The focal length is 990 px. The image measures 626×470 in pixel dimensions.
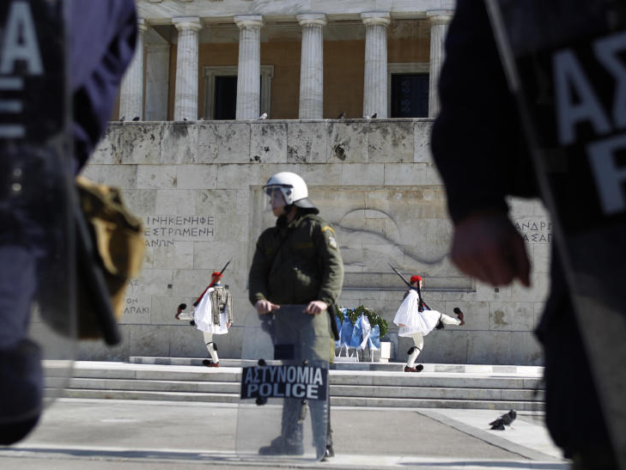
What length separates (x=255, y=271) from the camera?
247 inches

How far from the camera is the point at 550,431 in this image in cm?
170

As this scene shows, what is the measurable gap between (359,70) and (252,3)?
5343mm

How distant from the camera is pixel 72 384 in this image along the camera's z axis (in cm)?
1291

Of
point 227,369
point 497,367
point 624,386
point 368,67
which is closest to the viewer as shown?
point 624,386

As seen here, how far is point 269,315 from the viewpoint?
19.5 feet

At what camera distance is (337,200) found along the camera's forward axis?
18.4m

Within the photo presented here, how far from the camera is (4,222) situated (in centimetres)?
157

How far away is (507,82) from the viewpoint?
1.82 m

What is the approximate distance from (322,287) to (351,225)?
12.4 m

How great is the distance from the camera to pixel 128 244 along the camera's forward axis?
2.11 m

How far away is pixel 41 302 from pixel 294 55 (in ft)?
124

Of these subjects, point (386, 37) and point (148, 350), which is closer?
point (148, 350)

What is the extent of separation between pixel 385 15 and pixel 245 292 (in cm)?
1901

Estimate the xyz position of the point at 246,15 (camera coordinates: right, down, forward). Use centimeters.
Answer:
(-233, -776, 3502)

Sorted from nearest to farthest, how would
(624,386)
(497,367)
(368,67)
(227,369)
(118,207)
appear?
(624,386) < (118,207) < (227,369) < (497,367) < (368,67)

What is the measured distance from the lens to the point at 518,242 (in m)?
1.74

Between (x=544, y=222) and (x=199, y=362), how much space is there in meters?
6.52

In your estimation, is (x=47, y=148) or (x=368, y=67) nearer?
(x=47, y=148)

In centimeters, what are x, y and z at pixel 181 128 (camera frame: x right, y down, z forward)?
(-248, -201, 1872)

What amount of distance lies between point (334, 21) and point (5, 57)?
3573 centimetres

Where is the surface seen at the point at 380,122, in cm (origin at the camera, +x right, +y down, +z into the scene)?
(125, -208, 1839)

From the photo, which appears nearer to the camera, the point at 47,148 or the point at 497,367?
the point at 47,148
